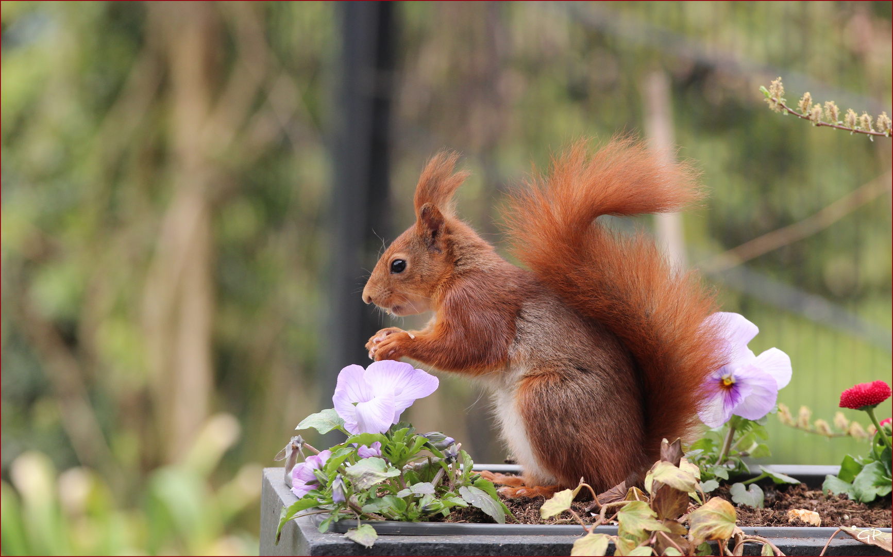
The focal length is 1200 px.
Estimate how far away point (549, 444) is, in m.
0.63
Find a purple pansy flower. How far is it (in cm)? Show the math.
Position in the image: (743, 375)
Edge pixels: (739, 415), (748, 321)
Apparent span = sqrt((748 - 739)**2 + (415 - 321)**2) = 94 px
Physical span ~ 5.3 cm
Depth = focal length * physical span / apparent span = 1200 * 5.3 / 94 = 67.7 cm
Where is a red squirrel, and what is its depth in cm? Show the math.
Position in the image: (561, 313)
Edge pixels: (424, 168), (673, 439)
Apparent span = sqrt((673 - 424)**2 + (439 - 168)**2) = 368 px
Physical span ~ 20.1 cm
Depth = focal length * physical span / apparent span = 1200 * 20.1 / 368 = 65.5 cm
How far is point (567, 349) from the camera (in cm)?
64.7
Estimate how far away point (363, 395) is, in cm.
60.2
